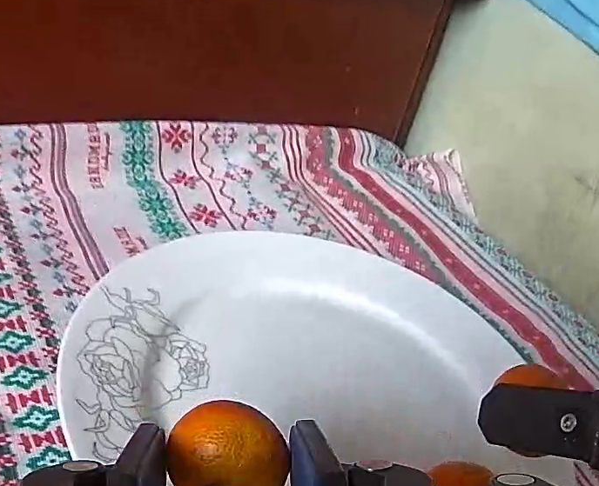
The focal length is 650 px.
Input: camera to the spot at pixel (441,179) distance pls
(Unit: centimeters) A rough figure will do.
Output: Approximately 48 centimeters
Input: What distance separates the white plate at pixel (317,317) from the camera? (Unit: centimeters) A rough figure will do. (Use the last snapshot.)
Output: Approximately 29 centimeters
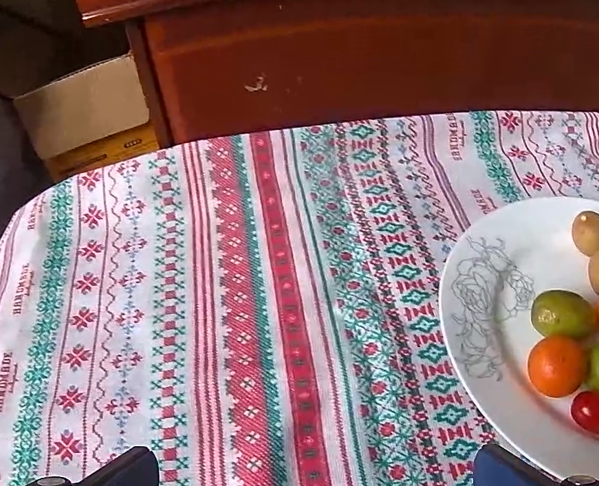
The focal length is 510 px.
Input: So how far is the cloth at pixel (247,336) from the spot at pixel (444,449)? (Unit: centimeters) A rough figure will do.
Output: Approximately 12 centimeters
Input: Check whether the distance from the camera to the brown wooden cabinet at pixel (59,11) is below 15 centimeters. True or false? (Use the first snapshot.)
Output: False
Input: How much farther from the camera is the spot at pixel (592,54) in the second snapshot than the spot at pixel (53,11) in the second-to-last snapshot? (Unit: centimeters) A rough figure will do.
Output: 6 centimeters
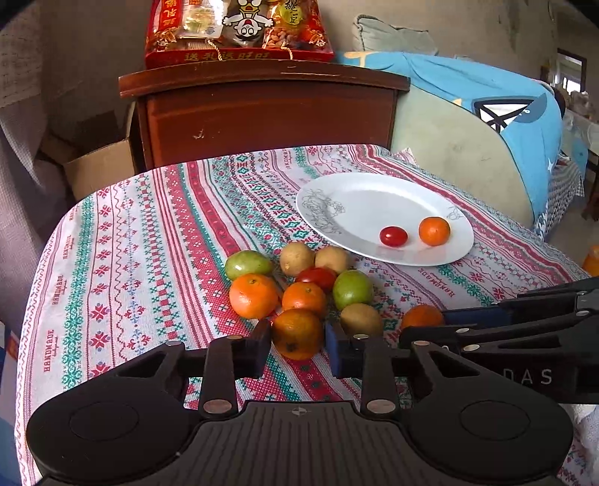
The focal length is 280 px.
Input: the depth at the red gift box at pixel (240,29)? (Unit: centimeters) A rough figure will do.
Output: Approximately 40 centimeters
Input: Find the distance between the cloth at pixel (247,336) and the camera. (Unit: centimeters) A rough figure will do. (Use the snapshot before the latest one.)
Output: Approximately 27 centimeters
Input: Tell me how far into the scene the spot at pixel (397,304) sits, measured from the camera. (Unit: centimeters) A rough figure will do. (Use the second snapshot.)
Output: Approximately 28 centimeters
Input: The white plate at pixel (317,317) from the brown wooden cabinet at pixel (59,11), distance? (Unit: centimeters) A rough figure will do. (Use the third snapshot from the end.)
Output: Approximately 19 centimeters
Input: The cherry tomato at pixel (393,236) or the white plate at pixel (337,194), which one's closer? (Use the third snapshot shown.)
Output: The cherry tomato
